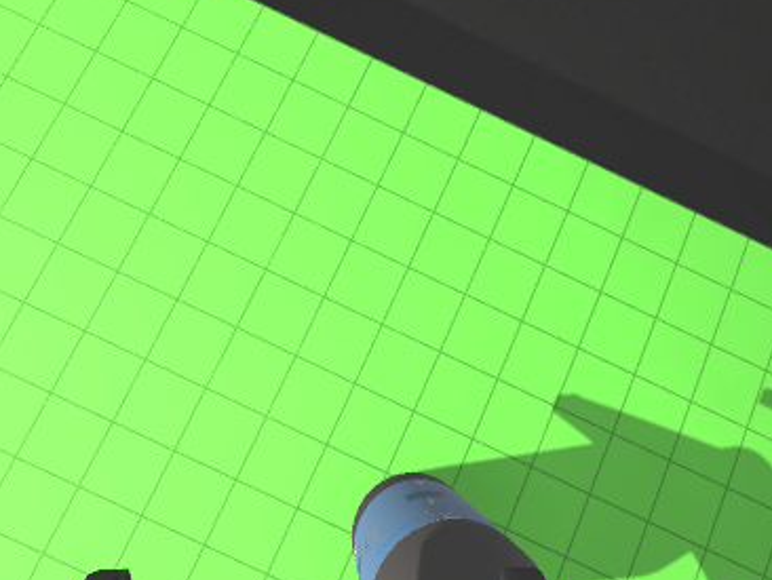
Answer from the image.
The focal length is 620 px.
the spot at pixel (661, 448) L/R of the jaws: right
the spot at pixel (391, 511) L/R of the jaws: right
the spot at pixel (661, 448) approach depth from the gripper tips: 0.128 m
the spot at pixel (391, 511) depth estimate: 0.190 m
